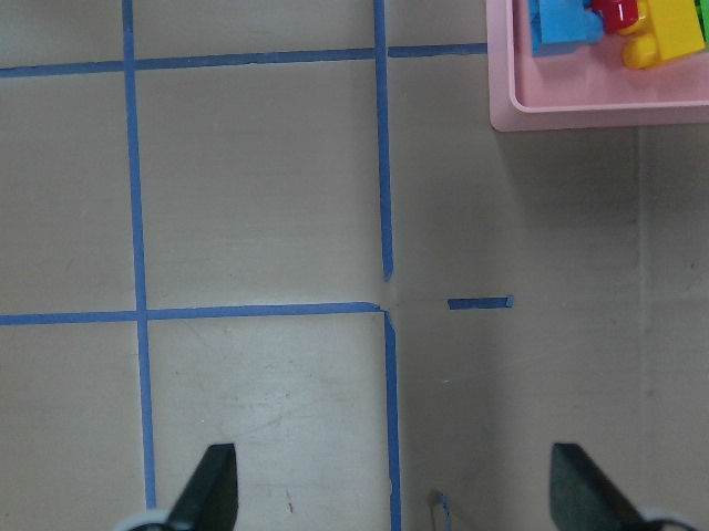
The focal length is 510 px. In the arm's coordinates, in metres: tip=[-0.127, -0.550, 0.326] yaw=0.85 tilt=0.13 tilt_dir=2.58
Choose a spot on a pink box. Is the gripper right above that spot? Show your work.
Pink box: at (584, 87)
Going straight down, the gripper lands at: (380, 330)
Offset right in the image ~ 0.193 m
Offset up in the image ~ 0.224 m
Image right, in the arm's axes = (cos(yaw), sin(yaw)) = (cos(0.85), sin(0.85)) = (0.660, 0.751)
Image up, in the arm's axes = (-sin(yaw), cos(yaw)) = (-0.751, 0.660)
Move = offset right * image right + offset up * image up = 0.193 * (0.660, 0.751) + 0.224 * (-0.751, 0.660) = (-0.041, 0.293) m
Goal = tip + move = (-0.127, -0.550) + (-0.041, 0.293) = (-0.168, -0.257) m
Length of the move = sqrt((-0.041)**2 + 0.293**2) = 0.296 m
Lined up (within 0.02 m)? 0.296 >= 0.02, so no
